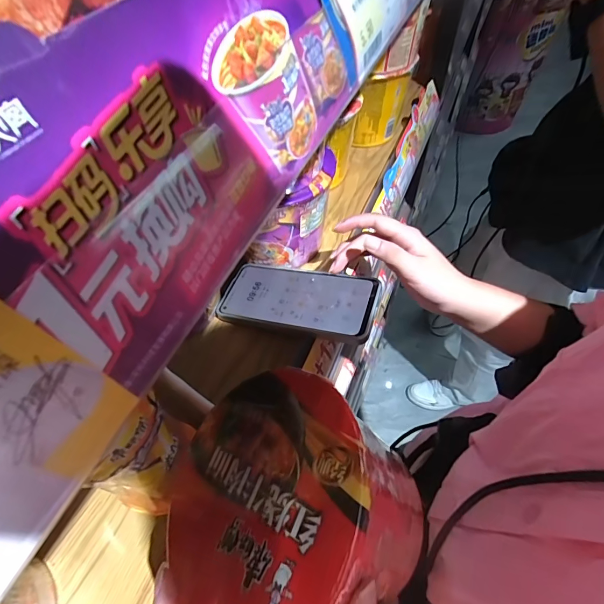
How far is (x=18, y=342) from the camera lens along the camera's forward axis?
2.69 inches

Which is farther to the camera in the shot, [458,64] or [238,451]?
[458,64]

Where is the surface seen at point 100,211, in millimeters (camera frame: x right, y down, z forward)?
(-44, -20, 81)

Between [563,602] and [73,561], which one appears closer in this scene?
[563,602]

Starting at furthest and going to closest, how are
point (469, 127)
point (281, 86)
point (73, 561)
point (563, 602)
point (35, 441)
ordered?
point (469, 127), point (73, 561), point (563, 602), point (281, 86), point (35, 441)

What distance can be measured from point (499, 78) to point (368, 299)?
7.118 feet

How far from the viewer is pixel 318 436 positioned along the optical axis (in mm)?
190

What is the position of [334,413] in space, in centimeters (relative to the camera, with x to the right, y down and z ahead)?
(1.7, 5.8, 19.1)

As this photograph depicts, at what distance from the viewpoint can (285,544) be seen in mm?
173

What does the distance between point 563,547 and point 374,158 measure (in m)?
0.501

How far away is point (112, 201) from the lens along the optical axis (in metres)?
0.083

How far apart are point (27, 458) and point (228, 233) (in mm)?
72

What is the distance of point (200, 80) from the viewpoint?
101 mm

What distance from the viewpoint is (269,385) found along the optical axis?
0.228 metres

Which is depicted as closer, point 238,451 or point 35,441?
point 35,441

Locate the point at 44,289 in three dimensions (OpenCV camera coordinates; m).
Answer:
(-0.051, -0.002, 0.072)

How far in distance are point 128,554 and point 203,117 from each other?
0.311 metres

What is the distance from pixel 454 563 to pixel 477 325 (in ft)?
0.666

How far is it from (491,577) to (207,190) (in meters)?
0.248

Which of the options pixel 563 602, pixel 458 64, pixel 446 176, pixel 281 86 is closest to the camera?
pixel 281 86

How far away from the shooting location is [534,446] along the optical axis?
244mm

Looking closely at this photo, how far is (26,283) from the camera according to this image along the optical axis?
0.228 feet

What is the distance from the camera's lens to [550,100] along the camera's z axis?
2046 millimetres
